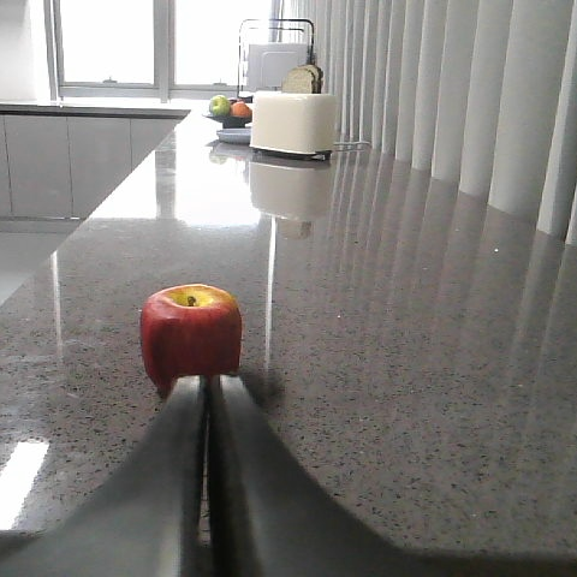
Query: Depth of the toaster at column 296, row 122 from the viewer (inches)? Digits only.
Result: 59.5
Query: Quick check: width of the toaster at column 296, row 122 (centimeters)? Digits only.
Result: 14.9
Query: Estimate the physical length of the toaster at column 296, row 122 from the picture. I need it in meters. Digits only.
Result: 0.222
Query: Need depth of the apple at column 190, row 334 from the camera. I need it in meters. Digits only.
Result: 0.379
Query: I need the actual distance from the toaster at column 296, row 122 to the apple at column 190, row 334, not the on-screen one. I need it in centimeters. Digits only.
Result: 122.8
